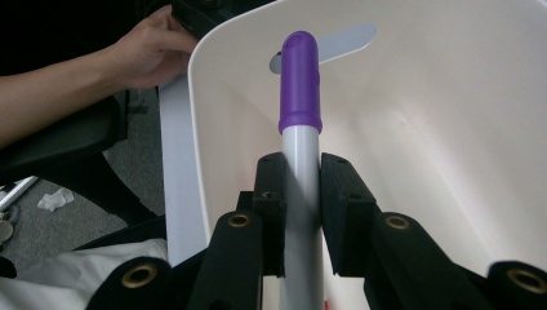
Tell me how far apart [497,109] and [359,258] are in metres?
0.174

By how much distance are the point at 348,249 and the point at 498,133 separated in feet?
0.591

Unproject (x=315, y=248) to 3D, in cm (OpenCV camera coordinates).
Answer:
(1.4, 3.1, 9.2)

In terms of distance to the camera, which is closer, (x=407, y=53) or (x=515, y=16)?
(x=515, y=16)

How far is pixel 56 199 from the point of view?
1.150 metres

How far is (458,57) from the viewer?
19.8 cm

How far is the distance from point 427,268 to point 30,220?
150.6 cm

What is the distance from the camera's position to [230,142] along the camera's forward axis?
19.4 centimetres

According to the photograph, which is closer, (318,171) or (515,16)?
(318,171)

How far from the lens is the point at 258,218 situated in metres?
0.072

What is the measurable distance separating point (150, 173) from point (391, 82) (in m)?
1.085

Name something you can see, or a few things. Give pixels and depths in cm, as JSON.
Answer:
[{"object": "purple-capped white marker", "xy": [299, 129], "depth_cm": 11.4}]

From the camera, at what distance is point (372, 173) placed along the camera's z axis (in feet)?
0.846

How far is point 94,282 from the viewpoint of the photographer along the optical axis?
350 mm

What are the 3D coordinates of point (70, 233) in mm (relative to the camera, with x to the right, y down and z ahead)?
(-783, 301, 1073)

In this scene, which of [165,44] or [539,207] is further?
[165,44]

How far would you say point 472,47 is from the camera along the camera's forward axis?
18.4cm

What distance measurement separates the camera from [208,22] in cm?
26.3
